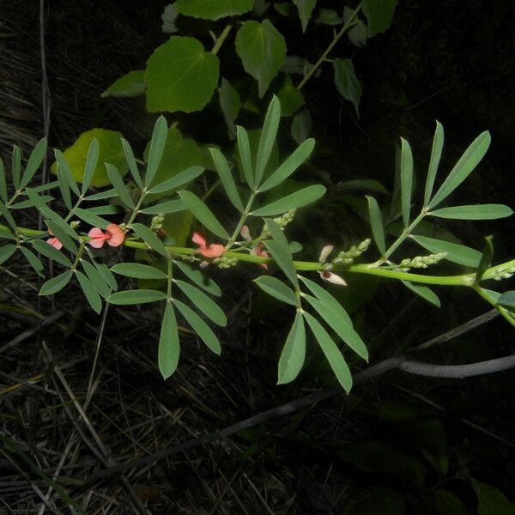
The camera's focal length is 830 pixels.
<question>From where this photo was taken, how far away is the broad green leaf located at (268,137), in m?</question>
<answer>0.209 m</answer>
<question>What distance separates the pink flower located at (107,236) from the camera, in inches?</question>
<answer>8.3 in</answer>
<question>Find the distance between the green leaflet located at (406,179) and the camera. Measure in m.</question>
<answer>0.201 m</answer>
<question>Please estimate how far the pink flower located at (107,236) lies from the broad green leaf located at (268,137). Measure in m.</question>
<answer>0.048 m</answer>
